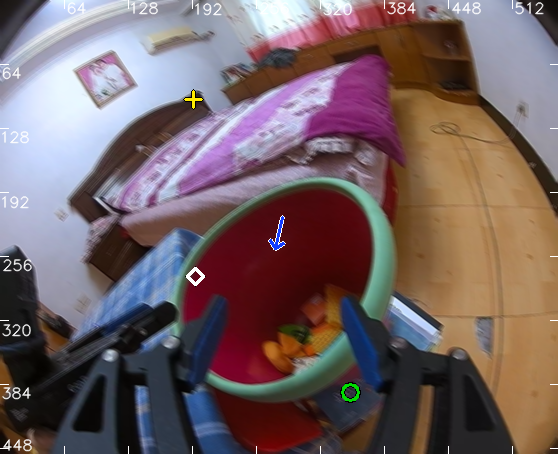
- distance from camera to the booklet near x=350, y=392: 0.28 m
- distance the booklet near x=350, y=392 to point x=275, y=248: 0.27 m
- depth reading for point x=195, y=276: 0.27 m
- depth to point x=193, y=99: 2.45 m
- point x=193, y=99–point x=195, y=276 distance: 2.97 m
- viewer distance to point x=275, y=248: 0.33 m
